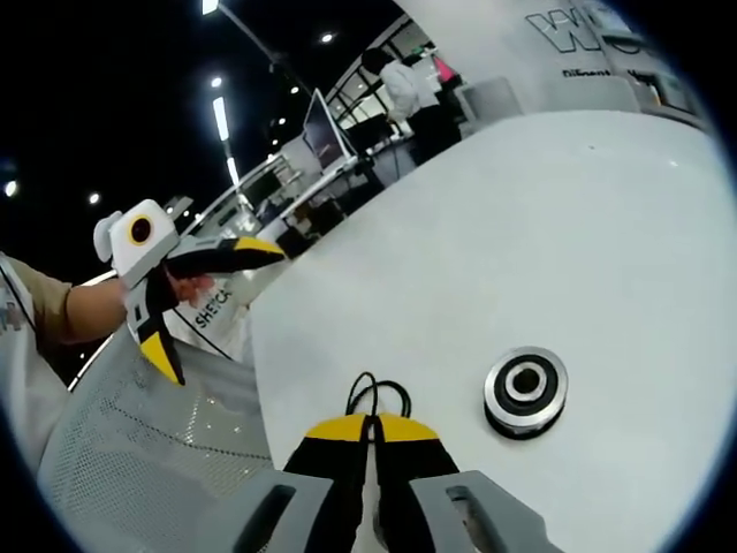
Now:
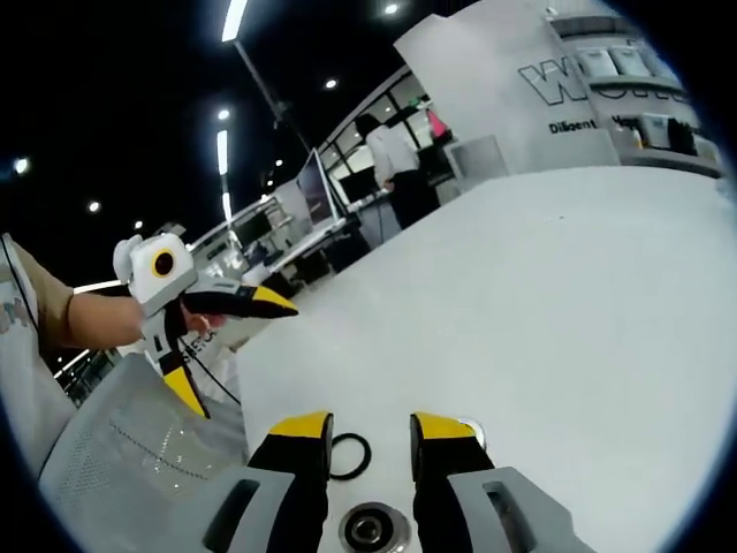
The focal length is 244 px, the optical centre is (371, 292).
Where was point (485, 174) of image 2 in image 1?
[498, 114]
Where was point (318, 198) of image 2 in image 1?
[326, 139]
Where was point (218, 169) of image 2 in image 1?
[218, 136]
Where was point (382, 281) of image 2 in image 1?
[405, 211]
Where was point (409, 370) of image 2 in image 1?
[451, 297]
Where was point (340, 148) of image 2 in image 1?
[344, 100]
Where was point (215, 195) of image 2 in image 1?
[219, 162]
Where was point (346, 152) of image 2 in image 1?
[350, 104]
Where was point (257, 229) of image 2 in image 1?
[266, 188]
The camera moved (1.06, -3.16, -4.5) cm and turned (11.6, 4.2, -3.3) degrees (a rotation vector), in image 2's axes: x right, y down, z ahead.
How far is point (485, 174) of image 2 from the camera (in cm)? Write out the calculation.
Match in image 1: (498, 114)
Lens distortion: too large to triangulate
Depth ≈ 144.5 cm
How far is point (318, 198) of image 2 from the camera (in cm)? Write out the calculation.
Match in image 1: (326, 139)
Lens distortion: too large to triangulate
Depth ≈ 74.7 cm
